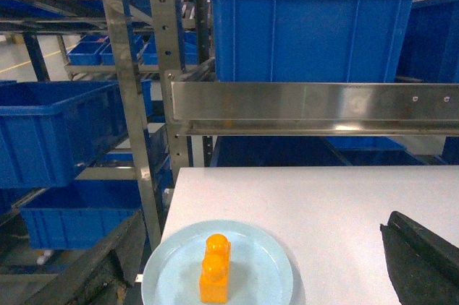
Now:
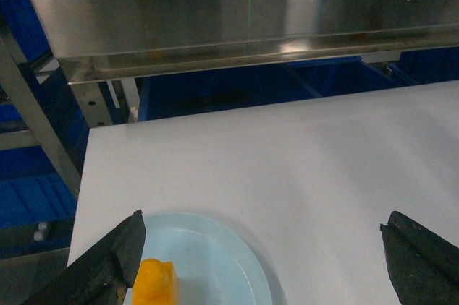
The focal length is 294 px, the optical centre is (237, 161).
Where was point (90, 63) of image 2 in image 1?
[189, 125]
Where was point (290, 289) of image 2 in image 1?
[308, 282]
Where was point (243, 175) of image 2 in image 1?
[283, 209]
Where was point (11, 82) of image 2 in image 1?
[135, 134]
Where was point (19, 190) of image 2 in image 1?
[105, 219]
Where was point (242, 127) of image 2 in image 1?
[287, 179]
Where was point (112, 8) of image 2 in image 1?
[213, 93]
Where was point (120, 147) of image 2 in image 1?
[198, 182]
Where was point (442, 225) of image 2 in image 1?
hidden
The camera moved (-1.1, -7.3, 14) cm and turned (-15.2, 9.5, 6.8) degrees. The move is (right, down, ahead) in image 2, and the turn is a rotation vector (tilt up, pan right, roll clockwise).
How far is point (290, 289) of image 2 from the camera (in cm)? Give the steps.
In image 1: (308, 282)
Lens distortion: small
Corrected for the turn = (308, 282) rotated by (15.2, -9.5, -6.8) degrees = (263, 191)
Parallax in y = 191 - 289 = -98 px
Pixels from centre = 191 - 161 = 30 px
Depth = (focal length · move down - pixels from centre · move ahead) / parallax = (294 · (-7.3) - 30 · 14) / (-98) = (-2146.2 - 420) / (-98) = -2566.2 / (-98) = 26.2 cm
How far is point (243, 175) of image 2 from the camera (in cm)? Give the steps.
In image 1: (283, 209)
Lens distortion: small
Corrected for the turn = (283, 209) rotated by (15.2, -9.5, -6.8) degrees = (234, 128)
Parallax in y = 128 - 175 = -47 px
Pixels from centre = 128 - 161 = -33 px
Depth = (focal length · move down - pixels from centre · move ahead) / parallax = (294 · (-7.3) - (-33) · 14) / (-47) = (-2146.2 - (-462)) / (-47) = -1684.2 / (-47) = 35.8 cm
